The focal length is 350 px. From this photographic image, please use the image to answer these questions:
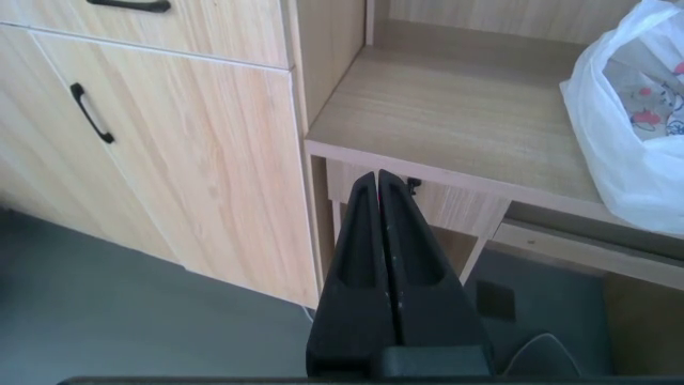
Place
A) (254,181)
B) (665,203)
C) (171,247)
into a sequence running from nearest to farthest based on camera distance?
(665,203)
(254,181)
(171,247)

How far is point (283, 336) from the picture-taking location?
3.152ft

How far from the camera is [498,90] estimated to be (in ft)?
2.033

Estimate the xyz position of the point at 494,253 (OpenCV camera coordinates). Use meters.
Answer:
(0.518, 0.187, 1.214)

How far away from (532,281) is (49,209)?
1.505 metres

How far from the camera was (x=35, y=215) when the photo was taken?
3.573ft

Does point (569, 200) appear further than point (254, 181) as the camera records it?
No

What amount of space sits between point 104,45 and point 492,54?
0.675 meters

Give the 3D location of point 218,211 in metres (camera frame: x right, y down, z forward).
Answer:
(-0.265, 0.025, 0.741)

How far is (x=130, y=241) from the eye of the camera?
3.285 feet

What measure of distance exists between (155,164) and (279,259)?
33.1 centimetres

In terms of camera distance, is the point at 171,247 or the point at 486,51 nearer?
the point at 486,51

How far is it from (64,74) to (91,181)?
12.37 inches

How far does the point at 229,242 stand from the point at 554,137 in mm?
686

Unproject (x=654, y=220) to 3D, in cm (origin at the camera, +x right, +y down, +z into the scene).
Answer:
(36.9, 2.5, 41.7)

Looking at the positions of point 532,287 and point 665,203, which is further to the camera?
point 532,287

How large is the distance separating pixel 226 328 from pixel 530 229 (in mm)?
811

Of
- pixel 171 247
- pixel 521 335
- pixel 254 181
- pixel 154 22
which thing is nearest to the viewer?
pixel 154 22

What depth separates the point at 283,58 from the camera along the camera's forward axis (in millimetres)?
444

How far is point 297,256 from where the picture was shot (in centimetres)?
78.4

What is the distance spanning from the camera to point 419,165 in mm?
502

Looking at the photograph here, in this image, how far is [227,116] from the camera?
1.772 feet

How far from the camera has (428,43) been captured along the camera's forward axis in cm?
72.4
